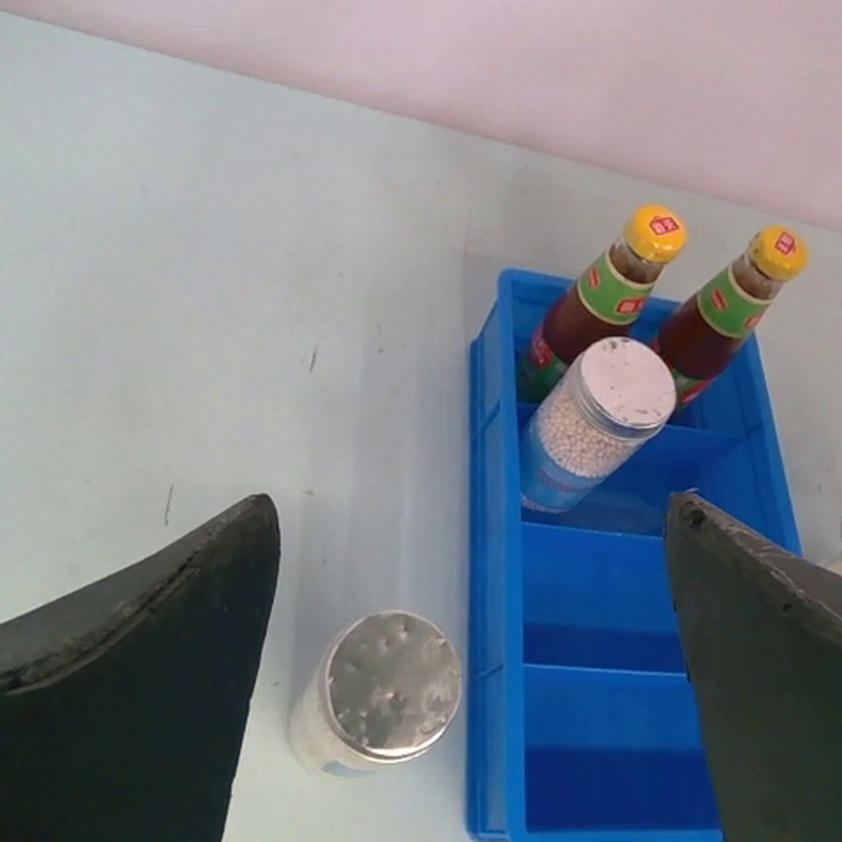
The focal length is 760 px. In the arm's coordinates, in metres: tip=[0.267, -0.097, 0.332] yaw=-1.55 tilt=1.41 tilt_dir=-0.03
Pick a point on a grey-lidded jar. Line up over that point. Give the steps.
Grey-lidded jar: pixel (381, 693)
Going straight down, the gripper lands at: (337, 683)
Error right in the image ≈ 0.017 m
Error up in the image ≈ -0.002 m
Image right, in the arm's axes = (cos(yaw), sin(yaw)) = (cos(-1.55), sin(-1.55)) = (0.021, -1.000)
Image up, in the arm's axes = (-sin(yaw), cos(yaw)) = (1.000, 0.021)
Move = error right * image right + error up * image up = 0.017 * (0.021, -1.000) + (-0.002) * (1.000, 0.021) = (-0.002, -0.017) m
Target = tip + move = (0.267, -0.097) + (-0.002, -0.017) = (0.265, -0.114) m
Distance to move = sqrt((-0.002)^2 + (-0.017)^2) = 0.017 m
Lined up before moving (within 0.02 m)? 0.017 < 0.02, so yes
